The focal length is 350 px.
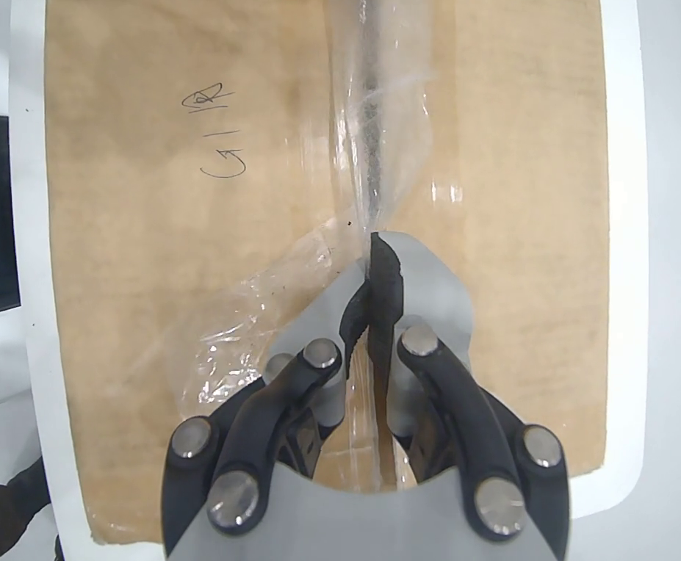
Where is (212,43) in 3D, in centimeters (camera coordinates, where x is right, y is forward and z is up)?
(-5.0, 13.0, 8.9)

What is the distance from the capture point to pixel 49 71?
126mm

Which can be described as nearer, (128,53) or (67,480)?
(128,53)

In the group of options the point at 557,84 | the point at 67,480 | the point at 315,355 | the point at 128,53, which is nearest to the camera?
the point at 315,355

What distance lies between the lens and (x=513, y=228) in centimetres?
15.2

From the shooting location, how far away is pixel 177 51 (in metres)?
0.129

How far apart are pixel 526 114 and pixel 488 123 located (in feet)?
0.069

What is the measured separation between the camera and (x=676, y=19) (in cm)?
35.6

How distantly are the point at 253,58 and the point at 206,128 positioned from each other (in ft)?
0.108

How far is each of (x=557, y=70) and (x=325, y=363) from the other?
173 mm

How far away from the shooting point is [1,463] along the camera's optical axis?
0.880 m

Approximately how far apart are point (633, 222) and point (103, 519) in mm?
473

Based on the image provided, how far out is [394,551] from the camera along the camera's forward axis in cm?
5.4

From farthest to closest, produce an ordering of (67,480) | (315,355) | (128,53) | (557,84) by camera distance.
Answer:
(67,480) → (557,84) → (128,53) → (315,355)

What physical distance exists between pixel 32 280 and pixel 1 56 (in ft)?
1.612

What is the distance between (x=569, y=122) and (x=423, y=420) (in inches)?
6.20

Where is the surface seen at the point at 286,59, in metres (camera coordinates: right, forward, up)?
(-0.023, 0.133, 0.085)

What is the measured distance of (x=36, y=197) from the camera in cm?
27.6

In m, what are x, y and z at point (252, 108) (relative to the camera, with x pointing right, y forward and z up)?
(-0.036, 0.135, 0.066)

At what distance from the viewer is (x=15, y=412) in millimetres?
875

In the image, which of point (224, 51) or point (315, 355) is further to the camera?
point (224, 51)

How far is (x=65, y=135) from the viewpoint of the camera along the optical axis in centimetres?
12.9

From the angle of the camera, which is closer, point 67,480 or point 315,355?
point 315,355
